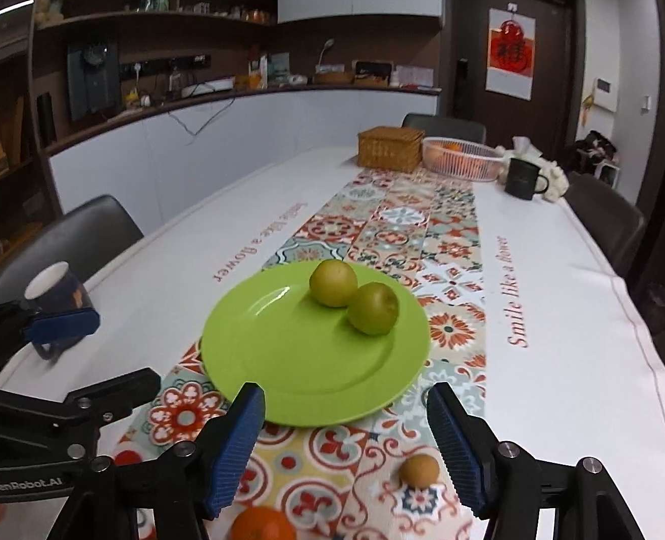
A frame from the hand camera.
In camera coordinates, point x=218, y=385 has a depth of 232 millimeters.
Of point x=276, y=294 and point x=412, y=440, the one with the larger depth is point x=276, y=294.
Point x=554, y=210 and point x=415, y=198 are 390 millimeters apart.
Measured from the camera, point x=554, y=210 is 644 millimeters away.
